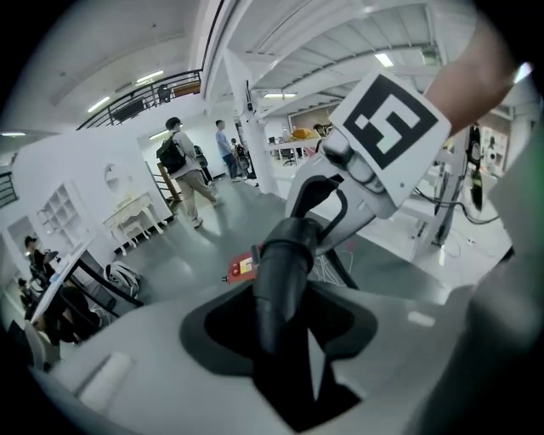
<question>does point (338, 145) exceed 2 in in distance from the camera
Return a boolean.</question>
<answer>True</answer>
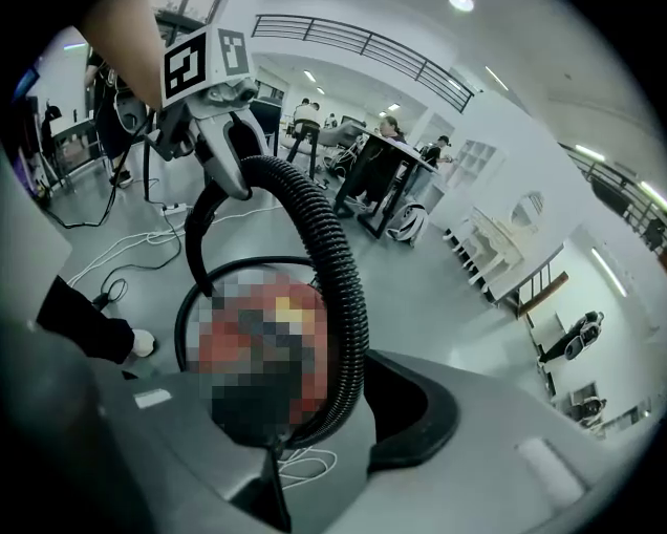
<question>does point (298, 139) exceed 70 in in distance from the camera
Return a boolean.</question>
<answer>False</answer>
